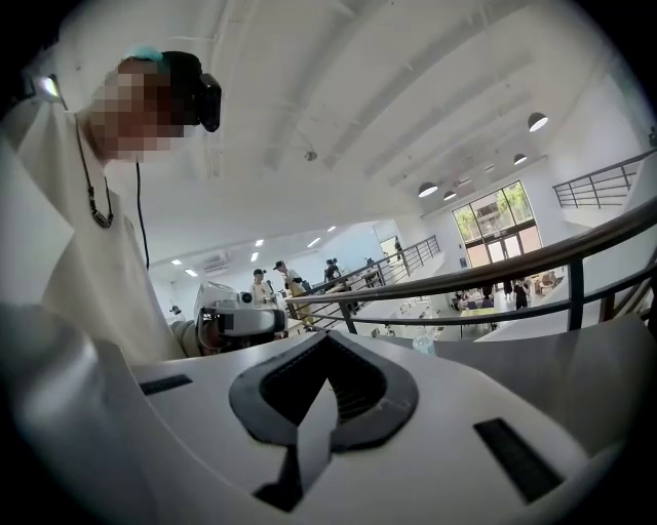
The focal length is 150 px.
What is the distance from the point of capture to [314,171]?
11.217 ft

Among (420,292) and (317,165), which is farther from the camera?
(317,165)

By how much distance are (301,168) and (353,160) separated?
138.1 centimetres

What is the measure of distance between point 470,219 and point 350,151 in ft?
18.123

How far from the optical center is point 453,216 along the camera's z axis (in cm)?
529.4

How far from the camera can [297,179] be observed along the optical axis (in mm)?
3117

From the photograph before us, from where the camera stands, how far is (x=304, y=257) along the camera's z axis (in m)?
6.518

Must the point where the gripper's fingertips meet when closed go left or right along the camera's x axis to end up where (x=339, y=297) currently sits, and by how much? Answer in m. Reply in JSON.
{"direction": "right", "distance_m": 0.096}

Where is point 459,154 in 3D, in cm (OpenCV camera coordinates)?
(410.2, -325.5, 345.8)

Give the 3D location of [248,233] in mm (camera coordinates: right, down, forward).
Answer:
(-1335, -413, 2424)

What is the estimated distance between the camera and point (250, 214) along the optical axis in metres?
2.486

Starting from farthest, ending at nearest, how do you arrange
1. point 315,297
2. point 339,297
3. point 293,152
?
point 293,152 > point 315,297 > point 339,297

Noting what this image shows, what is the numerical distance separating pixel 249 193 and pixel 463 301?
7.582 m

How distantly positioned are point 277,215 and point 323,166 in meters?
1.843

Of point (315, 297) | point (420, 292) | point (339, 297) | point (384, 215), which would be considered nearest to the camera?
point (420, 292)

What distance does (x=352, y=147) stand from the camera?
3.078 metres

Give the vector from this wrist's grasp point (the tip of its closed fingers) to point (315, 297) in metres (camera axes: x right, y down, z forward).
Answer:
(-0.130, 0.374, 1.510)

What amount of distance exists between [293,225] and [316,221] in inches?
21.49

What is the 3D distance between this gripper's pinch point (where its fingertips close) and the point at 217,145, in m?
2.713

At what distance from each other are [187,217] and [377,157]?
14.568ft

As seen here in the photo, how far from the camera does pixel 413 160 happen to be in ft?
12.481

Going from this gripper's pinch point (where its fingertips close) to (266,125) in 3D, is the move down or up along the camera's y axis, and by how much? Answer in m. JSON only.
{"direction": "up", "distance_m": 2.177}

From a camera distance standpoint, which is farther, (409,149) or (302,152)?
(409,149)

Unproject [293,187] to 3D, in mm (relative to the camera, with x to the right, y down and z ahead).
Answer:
(-740, -1478, 3035)

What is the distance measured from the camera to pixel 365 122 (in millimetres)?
2436

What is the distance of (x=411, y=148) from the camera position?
330.7cm

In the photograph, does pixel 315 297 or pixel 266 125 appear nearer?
pixel 315 297
